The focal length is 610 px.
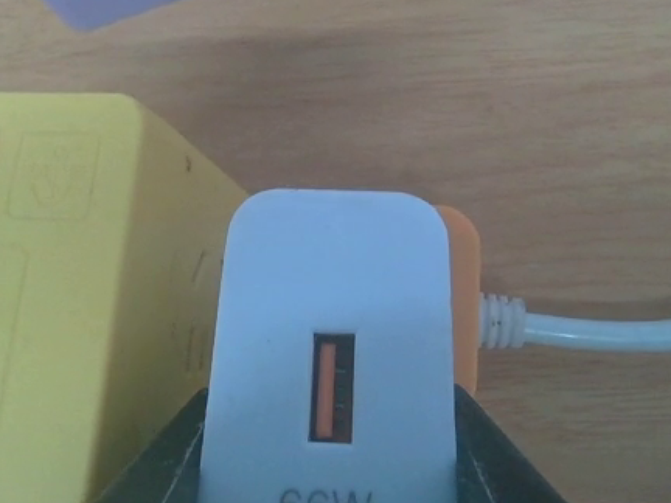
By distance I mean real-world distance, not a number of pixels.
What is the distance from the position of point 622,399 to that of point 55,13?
0.206 meters

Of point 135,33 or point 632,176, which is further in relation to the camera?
point 135,33

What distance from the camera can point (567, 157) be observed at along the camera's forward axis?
0.166 meters

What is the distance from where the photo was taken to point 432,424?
0.241 feet

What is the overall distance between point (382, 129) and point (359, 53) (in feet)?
0.083

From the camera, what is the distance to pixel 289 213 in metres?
0.079

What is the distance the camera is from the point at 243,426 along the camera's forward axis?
7.4 cm

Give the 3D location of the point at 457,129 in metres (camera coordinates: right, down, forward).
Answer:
(0.034, -0.035, 0.171)

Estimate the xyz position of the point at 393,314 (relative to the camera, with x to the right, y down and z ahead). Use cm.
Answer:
(0.7, 0.8, 7.7)

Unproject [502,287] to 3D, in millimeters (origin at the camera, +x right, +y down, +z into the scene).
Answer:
(44, 9, 163)

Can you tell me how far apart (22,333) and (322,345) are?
0.133ft

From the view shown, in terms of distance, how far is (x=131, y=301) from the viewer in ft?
0.274

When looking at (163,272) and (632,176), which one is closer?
(163,272)

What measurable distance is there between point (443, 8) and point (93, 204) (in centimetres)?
13.3

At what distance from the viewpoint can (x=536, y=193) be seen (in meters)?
0.166

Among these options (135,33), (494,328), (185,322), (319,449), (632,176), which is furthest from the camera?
(135,33)

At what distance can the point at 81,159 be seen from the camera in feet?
0.276

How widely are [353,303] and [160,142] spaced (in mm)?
38

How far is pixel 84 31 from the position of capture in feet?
0.633

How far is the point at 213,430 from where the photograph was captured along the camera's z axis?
7.6 cm

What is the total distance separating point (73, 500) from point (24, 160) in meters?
0.046

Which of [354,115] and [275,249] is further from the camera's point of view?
[354,115]

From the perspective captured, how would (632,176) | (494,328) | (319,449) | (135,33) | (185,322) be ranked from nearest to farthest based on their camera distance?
(319,449)
(185,322)
(494,328)
(632,176)
(135,33)
